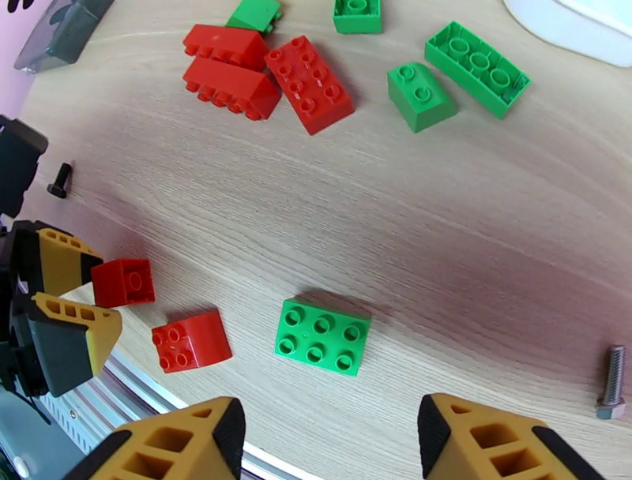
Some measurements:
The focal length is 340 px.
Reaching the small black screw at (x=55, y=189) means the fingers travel 10.4 inches to the left, 1.2 inches up and 6.9 inches forward.
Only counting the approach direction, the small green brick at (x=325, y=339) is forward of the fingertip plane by 2.8 inches.
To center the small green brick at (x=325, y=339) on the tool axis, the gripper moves 0.1 inches to the left and 1.4 inches down.
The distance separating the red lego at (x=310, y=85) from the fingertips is 6.8 inches.
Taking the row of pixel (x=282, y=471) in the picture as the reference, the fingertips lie above it.
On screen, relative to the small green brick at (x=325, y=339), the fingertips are lower.
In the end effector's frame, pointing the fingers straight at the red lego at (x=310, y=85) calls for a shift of 0.4 inches to the left and 3.5 inches up.
